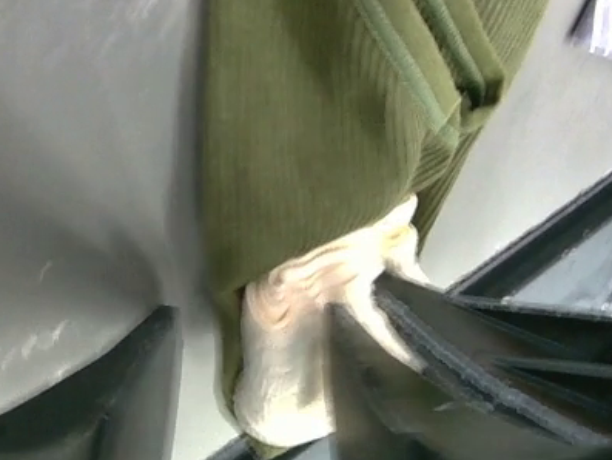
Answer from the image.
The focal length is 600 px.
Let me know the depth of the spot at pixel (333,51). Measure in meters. 0.12 m from the camera.
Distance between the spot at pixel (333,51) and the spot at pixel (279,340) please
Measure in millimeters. 67 mm
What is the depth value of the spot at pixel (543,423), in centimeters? The depth is 14 cm.
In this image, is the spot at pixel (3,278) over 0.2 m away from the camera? nope
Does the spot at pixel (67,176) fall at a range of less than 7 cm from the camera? nope
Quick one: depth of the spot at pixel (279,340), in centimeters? I'd estimate 14 cm.
